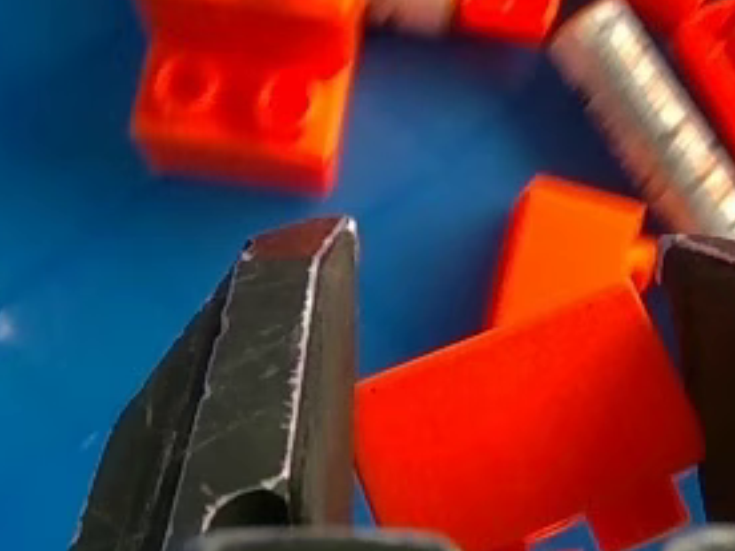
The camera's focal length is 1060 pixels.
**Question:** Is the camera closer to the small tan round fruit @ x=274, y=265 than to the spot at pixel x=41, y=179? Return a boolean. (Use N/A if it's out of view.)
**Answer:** N/A

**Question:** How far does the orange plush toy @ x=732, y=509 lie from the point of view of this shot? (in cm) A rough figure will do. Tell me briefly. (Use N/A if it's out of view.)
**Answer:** N/A

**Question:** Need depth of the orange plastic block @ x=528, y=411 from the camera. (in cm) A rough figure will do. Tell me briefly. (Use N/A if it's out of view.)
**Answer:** Close to 10 centimeters.

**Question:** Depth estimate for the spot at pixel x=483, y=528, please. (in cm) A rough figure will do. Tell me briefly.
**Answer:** The spot at pixel x=483, y=528 sits about 10 centimeters away.

